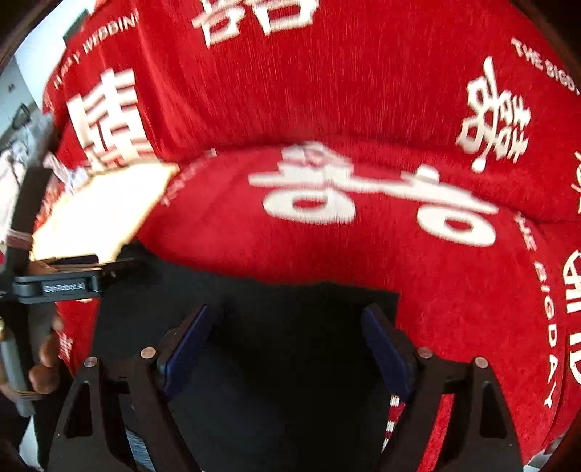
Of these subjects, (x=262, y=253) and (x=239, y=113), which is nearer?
(x=262, y=253)

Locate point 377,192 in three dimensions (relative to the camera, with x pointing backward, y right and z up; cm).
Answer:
(-26.6, 11.8, 7.0)

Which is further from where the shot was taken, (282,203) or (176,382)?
(282,203)

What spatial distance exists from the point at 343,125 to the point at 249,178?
0.17m

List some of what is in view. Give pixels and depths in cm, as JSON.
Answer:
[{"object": "pants", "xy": [283, 363], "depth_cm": 12.1}]

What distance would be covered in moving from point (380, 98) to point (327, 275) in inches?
10.08

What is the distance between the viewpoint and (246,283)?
151mm

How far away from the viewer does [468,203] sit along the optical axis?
9.13 inches

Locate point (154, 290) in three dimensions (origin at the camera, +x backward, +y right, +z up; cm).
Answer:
(-16.7, -11.3, -3.7)

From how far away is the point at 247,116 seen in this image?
322 mm

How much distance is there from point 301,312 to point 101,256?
38.7 centimetres

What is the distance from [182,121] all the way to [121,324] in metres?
0.38

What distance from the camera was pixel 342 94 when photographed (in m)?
0.26

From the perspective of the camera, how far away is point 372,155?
0.30 meters

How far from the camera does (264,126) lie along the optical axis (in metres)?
0.34

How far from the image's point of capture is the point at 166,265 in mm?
179

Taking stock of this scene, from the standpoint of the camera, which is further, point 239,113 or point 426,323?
point 239,113

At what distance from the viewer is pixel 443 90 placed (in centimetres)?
19.8
